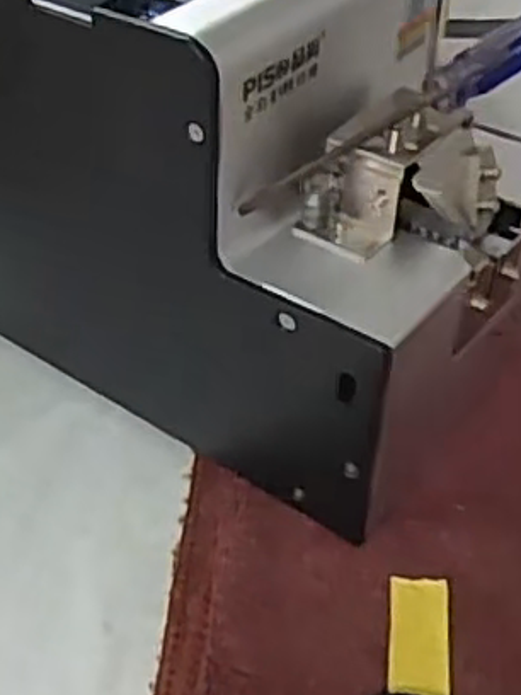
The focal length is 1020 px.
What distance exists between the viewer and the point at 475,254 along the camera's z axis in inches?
11.69

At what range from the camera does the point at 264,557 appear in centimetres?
29.7

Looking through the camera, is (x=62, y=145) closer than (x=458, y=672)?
No

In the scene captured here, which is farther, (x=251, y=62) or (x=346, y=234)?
(x=346, y=234)

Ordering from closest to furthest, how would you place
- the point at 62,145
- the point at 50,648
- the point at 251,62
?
the point at 251,62 < the point at 50,648 < the point at 62,145

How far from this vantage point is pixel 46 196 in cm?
33.6

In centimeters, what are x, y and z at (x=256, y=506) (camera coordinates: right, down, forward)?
(-0.2, 4.7, 31.2)

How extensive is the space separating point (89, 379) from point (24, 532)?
0.193 feet

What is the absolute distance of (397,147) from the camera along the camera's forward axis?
0.29 meters

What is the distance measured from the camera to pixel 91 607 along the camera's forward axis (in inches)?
11.64

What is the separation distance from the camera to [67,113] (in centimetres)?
31.7

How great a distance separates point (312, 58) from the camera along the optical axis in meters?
0.28

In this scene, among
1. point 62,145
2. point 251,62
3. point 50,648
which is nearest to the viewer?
point 251,62

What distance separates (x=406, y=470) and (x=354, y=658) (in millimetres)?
67

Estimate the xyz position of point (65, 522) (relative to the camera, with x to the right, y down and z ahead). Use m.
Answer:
(-0.061, 0.054, 0.319)

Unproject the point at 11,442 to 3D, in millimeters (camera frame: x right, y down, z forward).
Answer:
(-84, 32, 343)

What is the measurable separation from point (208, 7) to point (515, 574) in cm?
18.0

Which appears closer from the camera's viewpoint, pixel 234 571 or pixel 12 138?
pixel 234 571

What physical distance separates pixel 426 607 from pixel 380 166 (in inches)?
4.79

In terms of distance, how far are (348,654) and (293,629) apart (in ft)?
0.05

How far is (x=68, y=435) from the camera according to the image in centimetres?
34.4

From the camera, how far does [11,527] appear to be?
31.6 cm

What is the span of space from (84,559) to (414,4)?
20.0cm
